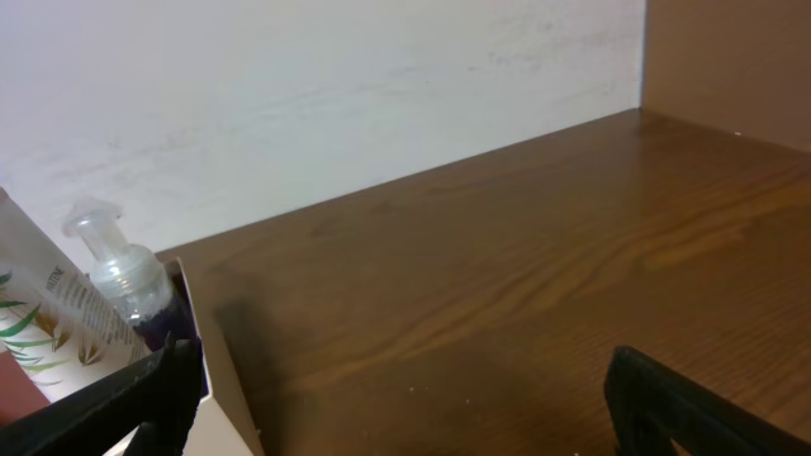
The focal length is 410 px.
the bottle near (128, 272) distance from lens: 11.2 in
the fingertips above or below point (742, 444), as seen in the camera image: above
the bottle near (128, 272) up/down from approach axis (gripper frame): 3.0 in down
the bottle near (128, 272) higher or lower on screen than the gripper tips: higher
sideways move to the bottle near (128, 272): 7.6 in to the left
